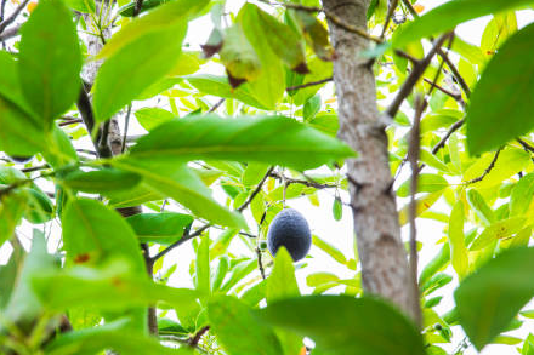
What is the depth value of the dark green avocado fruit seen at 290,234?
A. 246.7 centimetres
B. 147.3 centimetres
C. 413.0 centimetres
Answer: B. 147.3 centimetres
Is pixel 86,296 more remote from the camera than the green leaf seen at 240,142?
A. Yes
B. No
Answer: B. No
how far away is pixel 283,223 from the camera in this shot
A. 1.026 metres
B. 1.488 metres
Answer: B. 1.488 metres
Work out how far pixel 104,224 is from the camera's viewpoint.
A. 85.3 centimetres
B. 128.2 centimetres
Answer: A. 85.3 centimetres
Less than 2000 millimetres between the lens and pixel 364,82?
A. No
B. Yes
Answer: B. Yes
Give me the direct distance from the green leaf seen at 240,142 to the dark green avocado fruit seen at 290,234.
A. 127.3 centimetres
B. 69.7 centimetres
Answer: B. 69.7 centimetres
